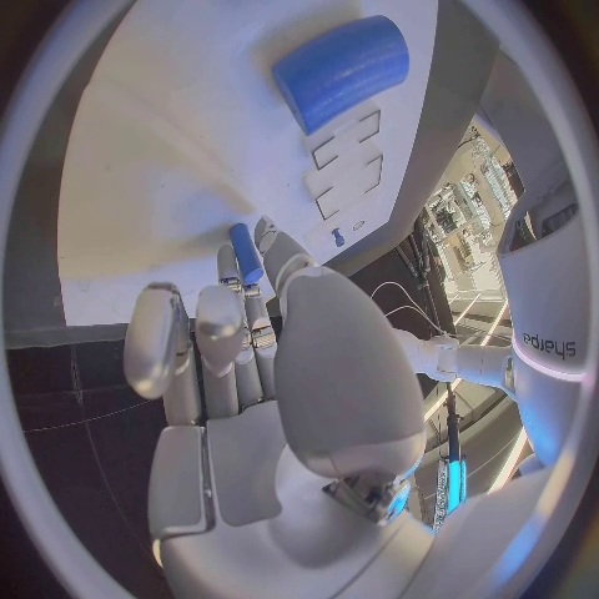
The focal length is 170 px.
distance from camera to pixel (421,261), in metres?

0.637 m

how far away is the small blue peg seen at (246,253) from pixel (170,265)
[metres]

0.077 m

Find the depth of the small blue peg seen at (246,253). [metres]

0.121 m

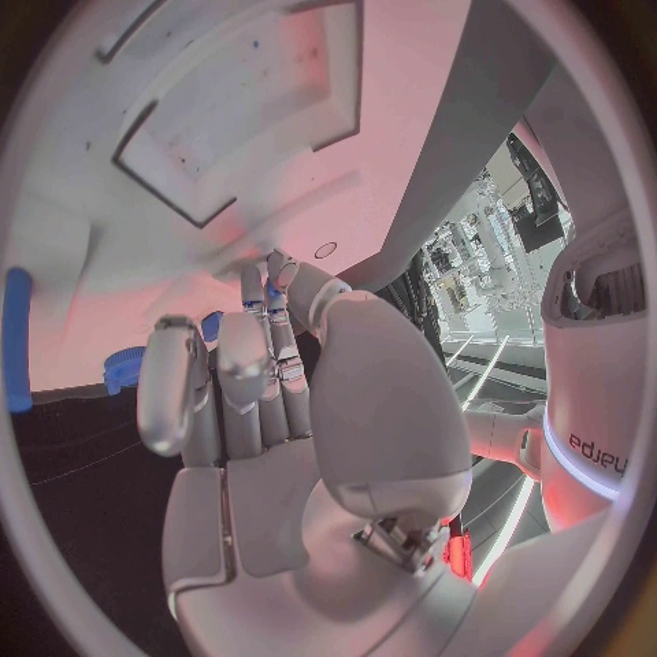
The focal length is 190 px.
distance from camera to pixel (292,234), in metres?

0.117 m

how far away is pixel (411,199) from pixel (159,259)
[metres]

0.203 m

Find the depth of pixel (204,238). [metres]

0.080 m

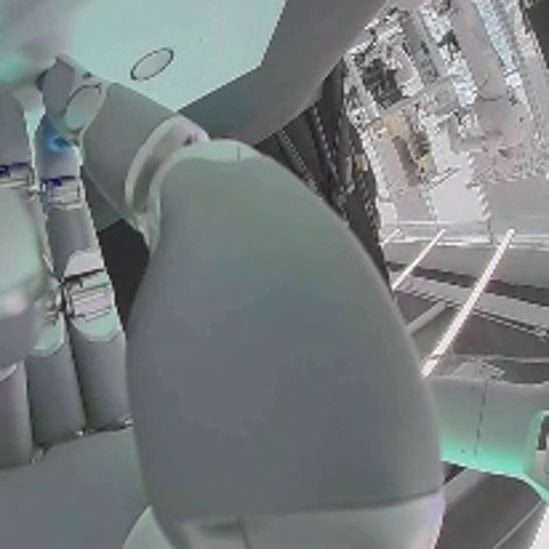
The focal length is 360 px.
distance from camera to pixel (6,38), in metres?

0.071 m

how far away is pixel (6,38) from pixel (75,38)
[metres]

0.025 m

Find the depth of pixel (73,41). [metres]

0.093 m

